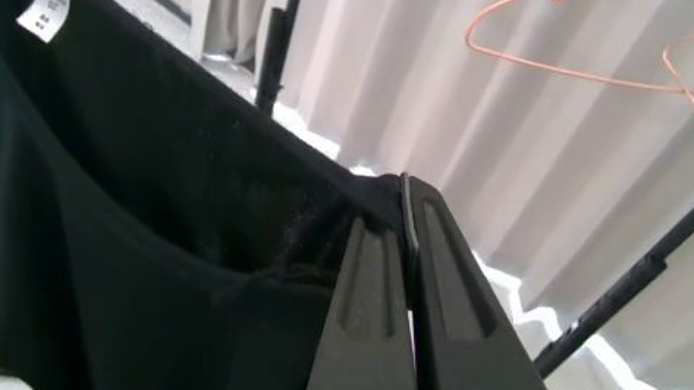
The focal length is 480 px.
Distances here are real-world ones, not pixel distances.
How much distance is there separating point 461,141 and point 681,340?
33.89 inches

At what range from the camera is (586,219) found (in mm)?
1333

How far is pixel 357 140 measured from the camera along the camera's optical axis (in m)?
1.786

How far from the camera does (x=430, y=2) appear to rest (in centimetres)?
143.2

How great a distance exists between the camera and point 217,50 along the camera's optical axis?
6.897 ft

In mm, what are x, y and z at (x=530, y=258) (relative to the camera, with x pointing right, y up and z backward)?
(594, -207, -1515)

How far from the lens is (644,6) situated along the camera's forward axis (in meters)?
1.086

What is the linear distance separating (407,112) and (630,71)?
0.689 meters

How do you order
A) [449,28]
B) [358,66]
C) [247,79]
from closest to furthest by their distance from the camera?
[449,28] → [358,66] → [247,79]

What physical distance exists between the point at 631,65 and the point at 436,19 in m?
0.563

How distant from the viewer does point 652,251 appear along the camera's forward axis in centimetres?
62.4

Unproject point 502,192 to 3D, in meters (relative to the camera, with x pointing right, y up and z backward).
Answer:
(0.494, 0.007, -1.495)

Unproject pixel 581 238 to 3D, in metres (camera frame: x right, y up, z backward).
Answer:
(0.683, -0.126, -1.356)

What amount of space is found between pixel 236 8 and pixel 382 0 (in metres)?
0.742

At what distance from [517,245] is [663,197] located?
45.6 cm

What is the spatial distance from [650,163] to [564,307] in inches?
21.49

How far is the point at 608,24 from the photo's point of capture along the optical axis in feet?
3.761

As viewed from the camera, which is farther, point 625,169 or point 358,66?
point 358,66

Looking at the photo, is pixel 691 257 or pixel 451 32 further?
pixel 451 32

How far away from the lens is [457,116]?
150.7 cm

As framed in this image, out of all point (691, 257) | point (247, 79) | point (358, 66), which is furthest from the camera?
point (247, 79)

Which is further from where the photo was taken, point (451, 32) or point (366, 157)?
point (366, 157)

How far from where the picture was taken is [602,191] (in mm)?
1279
